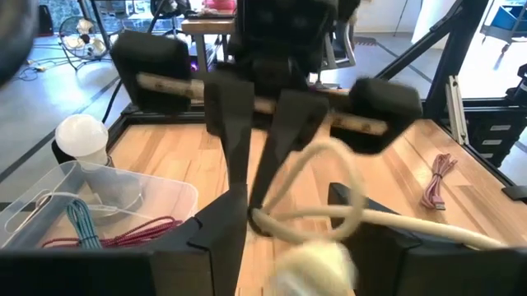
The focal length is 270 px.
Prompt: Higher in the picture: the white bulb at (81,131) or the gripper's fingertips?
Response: the white bulb at (81,131)

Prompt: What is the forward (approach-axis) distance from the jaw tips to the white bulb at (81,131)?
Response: 23.0 centimeters

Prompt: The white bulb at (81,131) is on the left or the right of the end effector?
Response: left

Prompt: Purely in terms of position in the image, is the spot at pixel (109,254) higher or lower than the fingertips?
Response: lower

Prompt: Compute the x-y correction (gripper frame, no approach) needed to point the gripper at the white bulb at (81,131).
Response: left by 24.7 centimeters, down by 3.7 centimeters

